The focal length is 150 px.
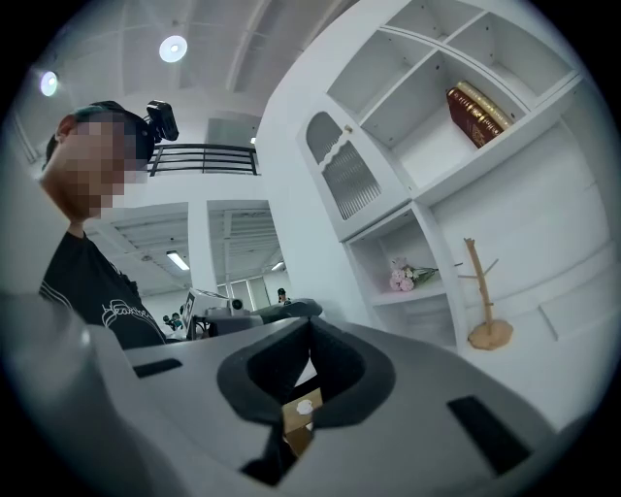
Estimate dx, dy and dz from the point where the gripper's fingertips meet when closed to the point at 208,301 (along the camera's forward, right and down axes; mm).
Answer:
(77, -143, 29)

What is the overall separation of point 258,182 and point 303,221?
3.836 ft

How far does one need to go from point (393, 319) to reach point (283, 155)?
1660mm

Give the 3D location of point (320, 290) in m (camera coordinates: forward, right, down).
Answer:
(1.144, 0.091, 0.357)

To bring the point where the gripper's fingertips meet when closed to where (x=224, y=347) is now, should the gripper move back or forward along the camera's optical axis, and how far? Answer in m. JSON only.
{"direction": "back", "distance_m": 0.047}

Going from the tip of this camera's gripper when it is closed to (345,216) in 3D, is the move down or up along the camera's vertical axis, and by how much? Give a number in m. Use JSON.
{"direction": "up", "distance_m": 0.161}

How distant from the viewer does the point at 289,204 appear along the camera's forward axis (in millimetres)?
1403

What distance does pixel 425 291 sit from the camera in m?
0.338

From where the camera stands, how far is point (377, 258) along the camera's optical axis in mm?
594

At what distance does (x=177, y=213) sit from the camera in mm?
1399

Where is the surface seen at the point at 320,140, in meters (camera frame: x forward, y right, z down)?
(0.565, 0.050, -0.472)

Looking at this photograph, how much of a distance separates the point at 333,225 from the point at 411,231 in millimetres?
329

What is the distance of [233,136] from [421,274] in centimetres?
436.0

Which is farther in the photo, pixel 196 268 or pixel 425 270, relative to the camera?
pixel 196 268

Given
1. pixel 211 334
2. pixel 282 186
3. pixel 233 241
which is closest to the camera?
pixel 211 334

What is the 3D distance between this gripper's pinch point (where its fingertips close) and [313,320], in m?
0.013

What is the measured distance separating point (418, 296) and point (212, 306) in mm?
491

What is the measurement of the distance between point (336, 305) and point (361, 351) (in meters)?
1.028

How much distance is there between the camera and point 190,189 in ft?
4.587

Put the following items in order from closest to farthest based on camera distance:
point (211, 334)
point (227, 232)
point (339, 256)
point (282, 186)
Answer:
point (211, 334) → point (339, 256) → point (282, 186) → point (227, 232)

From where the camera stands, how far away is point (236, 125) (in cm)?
264.1

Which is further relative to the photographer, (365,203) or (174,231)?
(174,231)

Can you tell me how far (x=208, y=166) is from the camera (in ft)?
6.105

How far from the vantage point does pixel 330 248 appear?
0.991m

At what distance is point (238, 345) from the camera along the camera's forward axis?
6.4cm

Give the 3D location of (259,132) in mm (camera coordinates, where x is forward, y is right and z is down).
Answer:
(2023, -838, -1922)

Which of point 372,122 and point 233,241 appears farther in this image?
point 233,241
